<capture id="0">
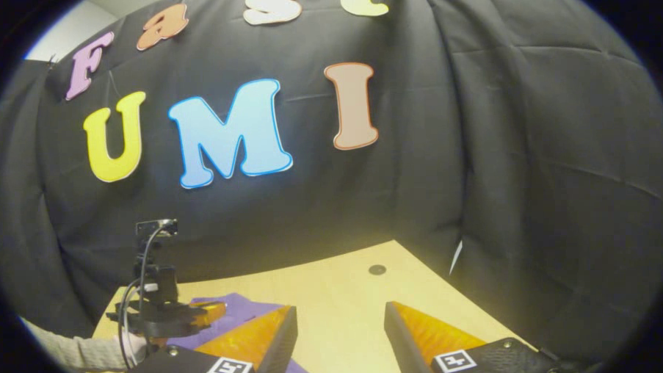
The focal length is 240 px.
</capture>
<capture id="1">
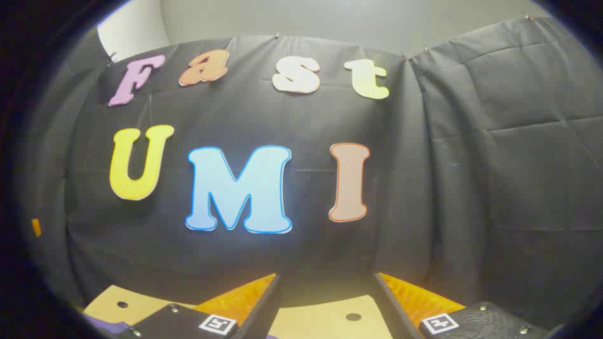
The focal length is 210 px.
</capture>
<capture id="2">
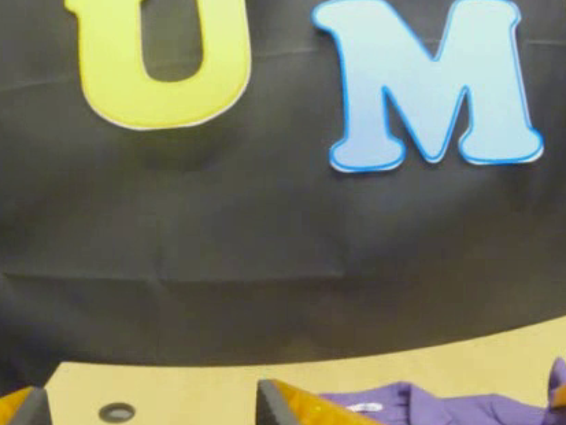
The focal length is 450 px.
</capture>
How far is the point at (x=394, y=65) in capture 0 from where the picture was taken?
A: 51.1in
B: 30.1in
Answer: B: 30.1in
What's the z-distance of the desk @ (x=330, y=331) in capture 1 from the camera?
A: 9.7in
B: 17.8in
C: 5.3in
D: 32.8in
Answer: B: 17.8in
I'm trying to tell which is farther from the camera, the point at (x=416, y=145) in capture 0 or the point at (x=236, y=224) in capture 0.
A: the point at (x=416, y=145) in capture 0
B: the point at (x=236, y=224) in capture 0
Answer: A: the point at (x=416, y=145) in capture 0
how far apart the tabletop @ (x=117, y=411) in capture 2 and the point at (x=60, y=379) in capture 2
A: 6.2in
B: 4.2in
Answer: A: 6.2in
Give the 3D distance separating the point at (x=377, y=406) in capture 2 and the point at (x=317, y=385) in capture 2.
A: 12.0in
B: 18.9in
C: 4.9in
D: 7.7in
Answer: C: 4.9in
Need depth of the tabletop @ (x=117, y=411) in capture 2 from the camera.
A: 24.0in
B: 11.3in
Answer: A: 24.0in
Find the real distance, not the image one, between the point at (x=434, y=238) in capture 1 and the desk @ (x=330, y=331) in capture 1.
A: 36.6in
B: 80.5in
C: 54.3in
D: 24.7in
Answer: D: 24.7in
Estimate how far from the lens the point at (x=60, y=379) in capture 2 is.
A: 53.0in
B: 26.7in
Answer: B: 26.7in
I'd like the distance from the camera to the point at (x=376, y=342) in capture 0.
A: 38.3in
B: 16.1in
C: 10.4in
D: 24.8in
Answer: B: 16.1in
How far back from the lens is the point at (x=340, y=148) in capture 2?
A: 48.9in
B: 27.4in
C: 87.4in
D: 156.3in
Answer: B: 27.4in
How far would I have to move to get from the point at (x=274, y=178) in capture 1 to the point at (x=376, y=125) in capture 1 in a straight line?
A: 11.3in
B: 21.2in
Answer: B: 21.2in
